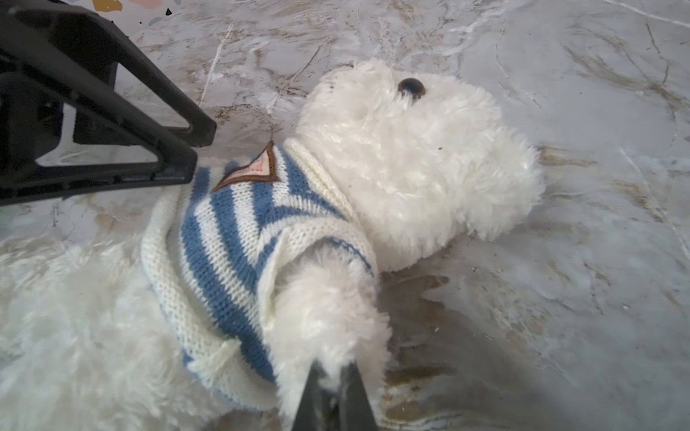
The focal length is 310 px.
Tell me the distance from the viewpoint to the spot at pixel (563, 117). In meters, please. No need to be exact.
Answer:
0.26 meters
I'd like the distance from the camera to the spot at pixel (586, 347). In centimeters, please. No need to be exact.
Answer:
18 centimeters
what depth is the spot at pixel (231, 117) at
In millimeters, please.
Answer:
332 millimeters
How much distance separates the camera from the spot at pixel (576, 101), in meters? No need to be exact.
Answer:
0.27 meters
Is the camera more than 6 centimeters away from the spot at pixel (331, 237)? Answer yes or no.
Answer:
yes
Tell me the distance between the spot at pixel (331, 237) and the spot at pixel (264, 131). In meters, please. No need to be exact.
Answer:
0.22 meters
